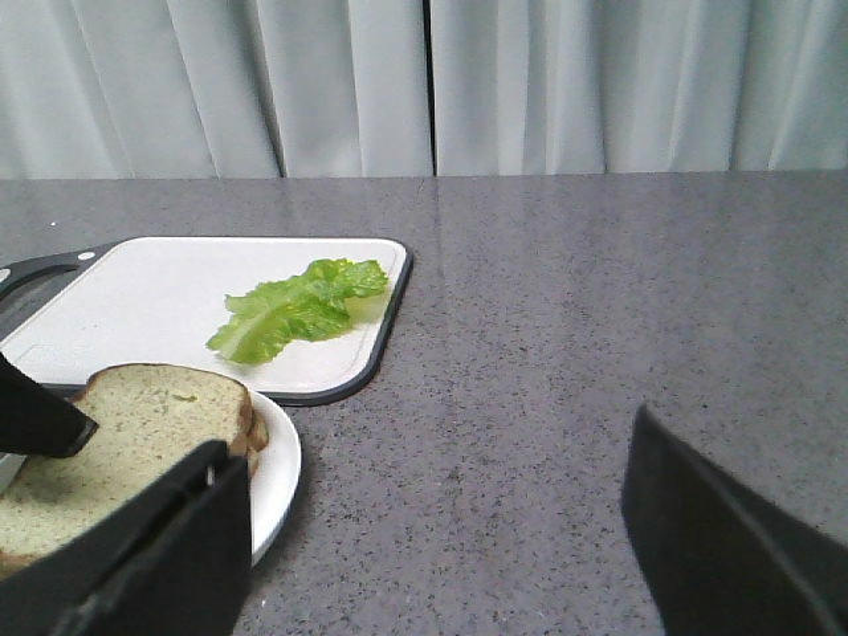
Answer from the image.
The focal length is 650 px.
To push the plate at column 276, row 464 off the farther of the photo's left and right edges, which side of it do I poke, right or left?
left

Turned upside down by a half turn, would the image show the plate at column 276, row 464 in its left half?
no

